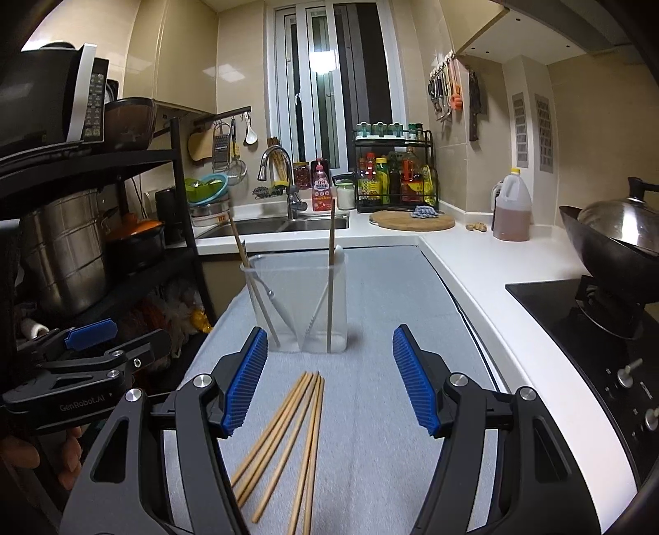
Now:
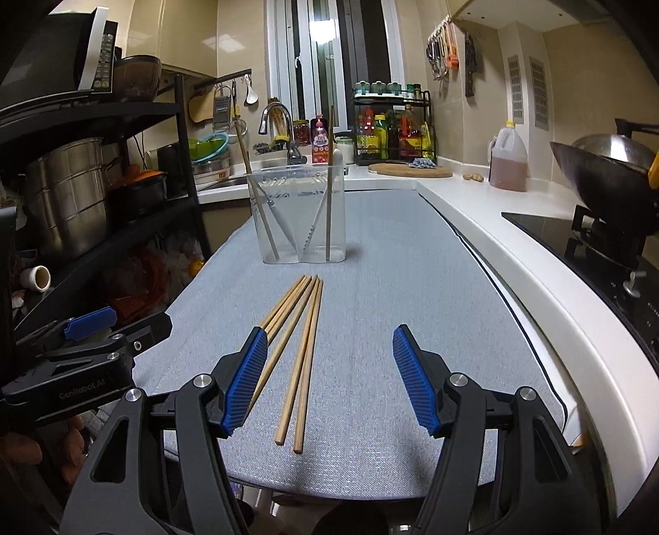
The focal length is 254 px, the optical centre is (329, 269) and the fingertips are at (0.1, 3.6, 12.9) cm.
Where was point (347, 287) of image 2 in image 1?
[348, 386]
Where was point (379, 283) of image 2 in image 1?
[379, 381]
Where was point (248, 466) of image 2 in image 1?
out of view
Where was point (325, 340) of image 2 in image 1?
[326, 448]
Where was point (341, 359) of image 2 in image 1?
[341, 468]
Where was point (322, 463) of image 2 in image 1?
out of view
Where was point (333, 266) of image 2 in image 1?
[334, 358]
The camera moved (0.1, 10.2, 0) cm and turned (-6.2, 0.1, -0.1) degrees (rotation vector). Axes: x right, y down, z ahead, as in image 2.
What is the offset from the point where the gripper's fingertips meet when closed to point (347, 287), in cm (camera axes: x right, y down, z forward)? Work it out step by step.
Same point in image 1: (348, 386)
Lens distortion: too large to triangulate
Depth ≈ 33.9 cm
Right of the camera = (x - centre x) · depth / focal length = (347 - 329) · 33.9 / 254 = 2.4 cm
Down from the camera = (y - centre y) · depth / focal length = (287 - 269) · 33.9 / 254 = 2.4 cm
Offset = (right, down, depth) - fingertips = (2.4, 2.4, 33.9) - (0.1, 3.6, 12.9) = (2.3, -1.2, 21.0) cm
If I closed now, would that point be between the fingertips? no
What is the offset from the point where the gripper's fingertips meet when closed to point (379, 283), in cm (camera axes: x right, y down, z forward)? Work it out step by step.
Same point in image 1: (379, 381)
Lens distortion: too large to triangulate
Depth ≈ 33.9 cm
Right of the camera = (x - centre x) · depth / focal length = (379 - 329) · 33.9 / 254 = 6.7 cm
Down from the camera = (y - centre y) · depth / focal length = (283 - 269) · 33.9 / 254 = 1.9 cm
Offset = (right, down, depth) - fingertips = (6.7, 1.9, 33.9) - (0.1, 3.6, 12.9) = (6.6, -1.7, 21.0) cm
If I closed now, would that point be between the fingertips? no
